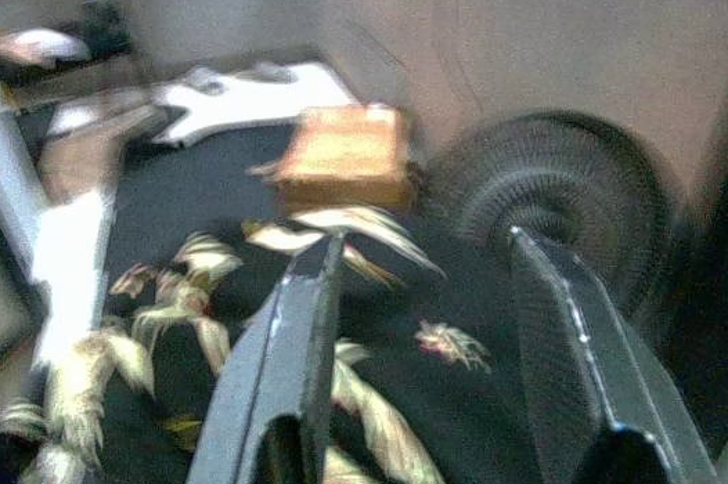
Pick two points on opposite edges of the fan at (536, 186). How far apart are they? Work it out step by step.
Actual size ≈ 31.7 cm
Opposite edges: (447, 150), (680, 245)
Size in pixels = √((680 − 447)² + (245 − 150)²) = 252 px
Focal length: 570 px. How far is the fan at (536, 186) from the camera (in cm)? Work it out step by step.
Depth = focal length × actual size ÷ size in pixels = 570 × 31.7 ÷ 252 = 71.7 cm
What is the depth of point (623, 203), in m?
0.72
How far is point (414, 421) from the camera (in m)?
0.34
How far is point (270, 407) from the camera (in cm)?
6.9
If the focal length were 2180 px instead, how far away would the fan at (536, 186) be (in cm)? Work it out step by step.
Depth = focal length × actual size ÷ size in pixels = 2180 × 31.7 ÷ 252 = 274.2 cm
